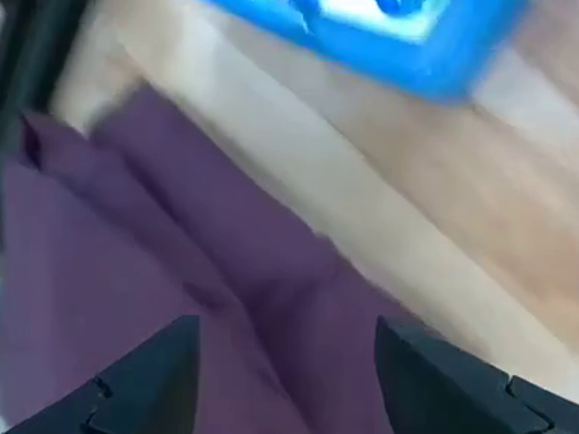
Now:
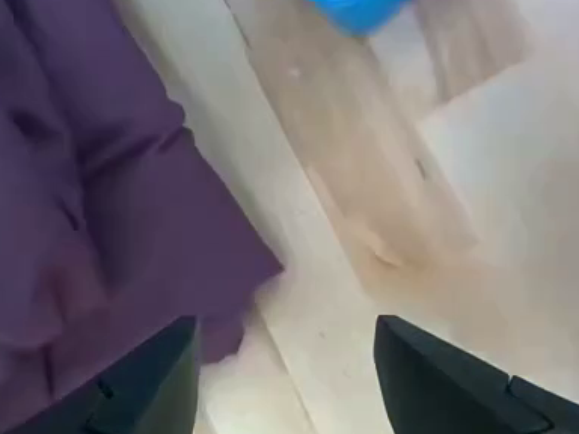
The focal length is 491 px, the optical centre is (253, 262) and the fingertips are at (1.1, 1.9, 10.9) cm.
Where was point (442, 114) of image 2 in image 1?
out of view
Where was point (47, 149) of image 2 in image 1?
[226, 317]
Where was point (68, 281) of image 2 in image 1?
out of view
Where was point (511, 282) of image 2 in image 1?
out of view
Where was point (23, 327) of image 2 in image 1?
out of view
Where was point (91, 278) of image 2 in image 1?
out of view
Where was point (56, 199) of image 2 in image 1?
[253, 368]
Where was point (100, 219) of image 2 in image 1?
[290, 368]
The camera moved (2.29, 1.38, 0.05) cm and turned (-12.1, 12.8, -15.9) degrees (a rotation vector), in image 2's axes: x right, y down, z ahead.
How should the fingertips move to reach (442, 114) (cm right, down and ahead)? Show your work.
Match in image 1: out of view, so can't triangulate
Depth by eye ≈ 16.8 cm
Right of the camera = (x − centre x) × depth ÷ focal length = (442 − 253) × 16.8 ÷ 491 = 6.5 cm
Down from the camera = (y − centre y) × depth ÷ focal length = (114 − 262) × 16.8 ÷ 491 = -5.1 cm
From the fingertips = (right, down, depth) − fingertips = (6.5, -5.1, 16.8) − (1.1, 1.9, 10.9) = (5.4, -7.0, 5.9) cm
If I closed now, would that point be between the fingertips? no
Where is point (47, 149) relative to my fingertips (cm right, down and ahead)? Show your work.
Match in image 1: (226, 317)
Lens distortion: small
Without the rotation = (226, 317) rotated by (12.1, -12.8, 15.9) degrees = (114, 188)
Disparity in x = 114 − 47 = 67 px
Pixels from centre = 114 − 253 = -139 px
Depth = (focal length × move right − pixels from centre × move ahead) ÷ disparity = (491 × 2.29 − (-139) × 0.05) ÷ 67 = (1124.39 − (-6.95)) ÷ 67 = 1131.34 ÷ 67 = 16.9 cm
Right of the camera = (x − centre x) × depth ÷ focal length = (47 − 253) × 16.9 ÷ 491 = -7.1 cm
Down from the camera = (y − centre y) × depth ÷ focal length = (149 − 262) × 16.9 ÷ 491 = -3.9 cm
From the fingertips = (right, down, depth) − fingertips = (-7.1, -3.9, 16.9) − (1.1, 1.9, 10.9) = (-8.2, -5.8, 6.0) cm
If I closed now, would that point be between the fingertips? no
